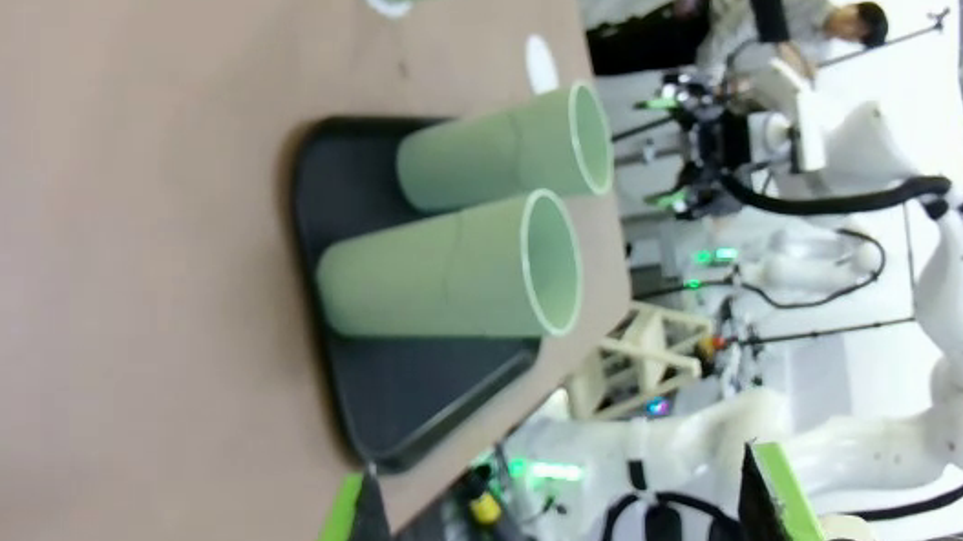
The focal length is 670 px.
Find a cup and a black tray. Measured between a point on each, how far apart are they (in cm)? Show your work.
Cup: pixel (485, 271), depth ≈ 36.6 cm
Black tray: pixel (404, 392), depth ≈ 50.5 cm
Offset across the image ≈ 12.4 cm
Depth offset = 50.5 - 36.6 = 13.9 cm
Straight-line distance = sqrt(offset across the image^2 + depth offset^2) = sqrt(12.4^2 + 13.9^2) = 18.6 cm
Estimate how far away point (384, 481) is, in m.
0.461
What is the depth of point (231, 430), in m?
0.350
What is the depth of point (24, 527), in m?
0.222
